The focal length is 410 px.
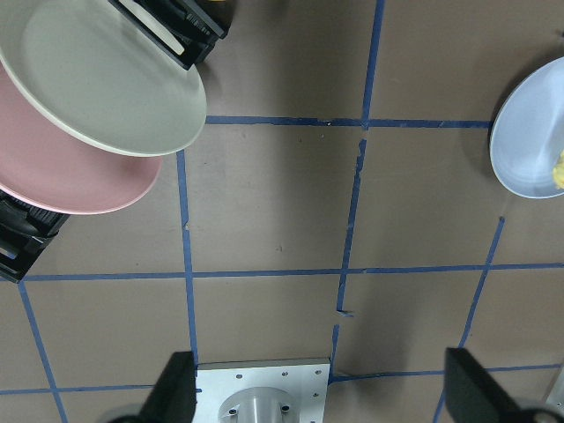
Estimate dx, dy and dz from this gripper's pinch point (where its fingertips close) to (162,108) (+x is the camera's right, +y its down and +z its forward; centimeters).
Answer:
(-13.9, -16.6, 26.6)

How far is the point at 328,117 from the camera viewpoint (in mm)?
525

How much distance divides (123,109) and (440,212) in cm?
45.6

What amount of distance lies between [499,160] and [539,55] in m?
0.139

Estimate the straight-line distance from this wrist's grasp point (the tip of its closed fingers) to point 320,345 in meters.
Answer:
0.582

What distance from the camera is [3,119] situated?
37.4 centimetres

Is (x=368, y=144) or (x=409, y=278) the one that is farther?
(x=409, y=278)

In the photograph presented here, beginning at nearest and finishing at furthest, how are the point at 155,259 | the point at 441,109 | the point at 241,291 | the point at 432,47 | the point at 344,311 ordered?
1. the point at 432,47
2. the point at 441,109
3. the point at 155,259
4. the point at 241,291
5. the point at 344,311

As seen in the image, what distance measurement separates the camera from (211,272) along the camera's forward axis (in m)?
0.617

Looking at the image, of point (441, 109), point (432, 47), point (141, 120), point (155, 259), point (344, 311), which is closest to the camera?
point (141, 120)

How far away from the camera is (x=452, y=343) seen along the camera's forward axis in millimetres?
747

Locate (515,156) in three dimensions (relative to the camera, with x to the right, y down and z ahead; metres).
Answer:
(0.324, -0.080, 0.573)

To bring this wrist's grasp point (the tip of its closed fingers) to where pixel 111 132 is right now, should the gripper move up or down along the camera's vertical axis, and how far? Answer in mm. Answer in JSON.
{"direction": "up", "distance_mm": 130}

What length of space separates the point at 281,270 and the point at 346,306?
0.135m

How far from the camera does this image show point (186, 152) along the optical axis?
0.526 m

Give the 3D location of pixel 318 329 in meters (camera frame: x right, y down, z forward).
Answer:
(0.058, 0.197, 0.695)

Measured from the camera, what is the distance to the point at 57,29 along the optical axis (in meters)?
0.371

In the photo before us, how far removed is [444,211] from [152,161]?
0.420 m

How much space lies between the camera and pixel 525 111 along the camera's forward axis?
54.4 cm

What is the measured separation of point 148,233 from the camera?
0.575 metres

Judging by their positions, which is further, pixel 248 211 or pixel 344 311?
pixel 344 311

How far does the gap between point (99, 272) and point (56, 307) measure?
0.096m

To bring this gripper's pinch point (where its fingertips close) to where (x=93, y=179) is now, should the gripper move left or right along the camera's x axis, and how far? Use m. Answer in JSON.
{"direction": "left", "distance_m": 0.206}

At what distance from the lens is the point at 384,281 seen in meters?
0.662

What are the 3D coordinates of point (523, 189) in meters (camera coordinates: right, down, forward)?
(0.344, -0.033, 0.586)

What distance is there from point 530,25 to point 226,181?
42.6cm

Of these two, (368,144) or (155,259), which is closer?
(368,144)
